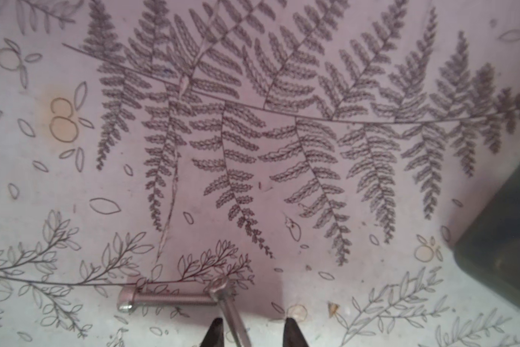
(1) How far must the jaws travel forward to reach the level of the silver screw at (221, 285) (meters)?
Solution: 0.008m ahead.
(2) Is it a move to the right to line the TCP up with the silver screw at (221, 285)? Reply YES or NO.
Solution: NO.
